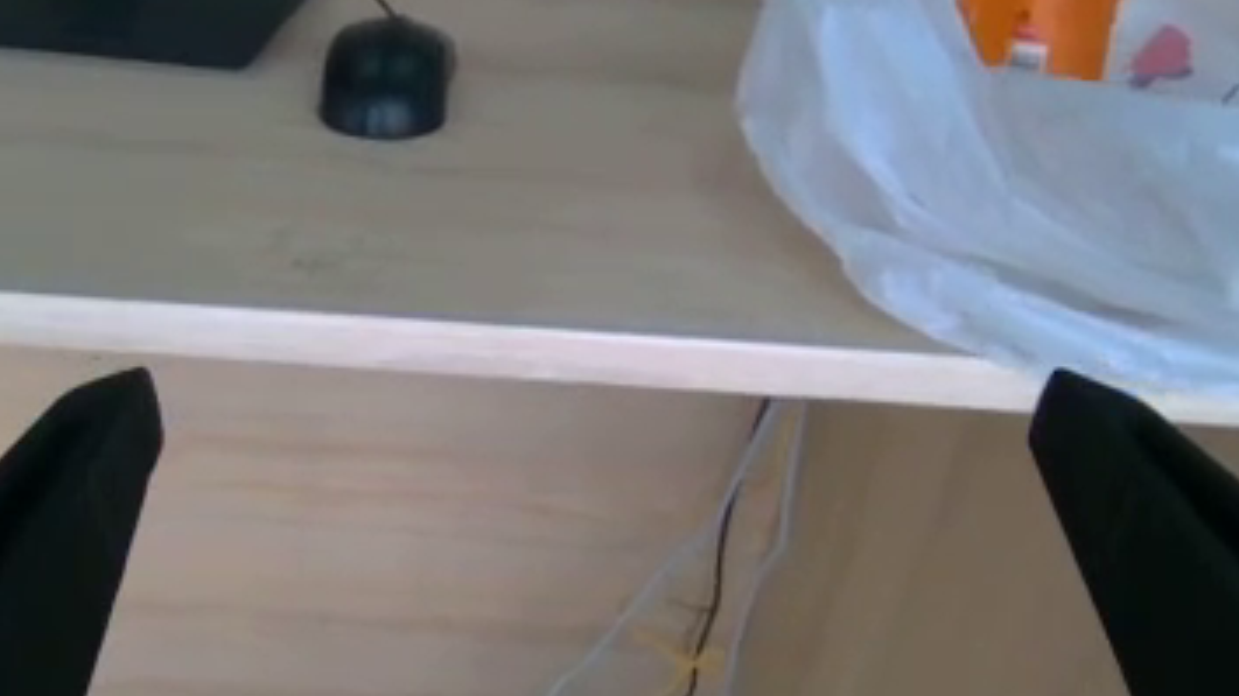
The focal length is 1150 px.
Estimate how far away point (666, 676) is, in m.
1.079
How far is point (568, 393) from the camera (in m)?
0.907
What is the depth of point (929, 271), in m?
0.336
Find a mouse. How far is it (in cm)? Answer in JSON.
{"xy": [386, 82], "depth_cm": 44.6}
